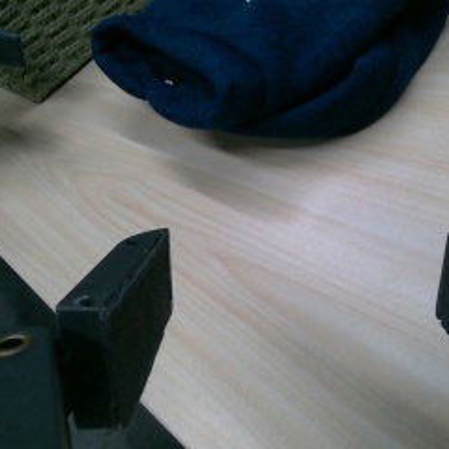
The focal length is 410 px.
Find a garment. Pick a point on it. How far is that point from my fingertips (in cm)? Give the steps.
Where the fingertips would meet: pixel (297, 248), depth ≈ 11.2 cm
Garment: pixel (272, 57), depth ≈ 19.1 cm
Forward = object depth - fingertip depth = 19.1 - 11.2 = 7.9 cm
Right of the fingertips ≈ -0.5 cm
Down from the fingertips ≈ -8.5 cm
Total distance = √(forward² + right² + down²) = √(7.9² + (-0.5)² + (-8.5)²) = 11.6 cm
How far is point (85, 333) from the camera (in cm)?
6.4
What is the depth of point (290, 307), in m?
0.16
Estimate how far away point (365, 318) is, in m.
0.15
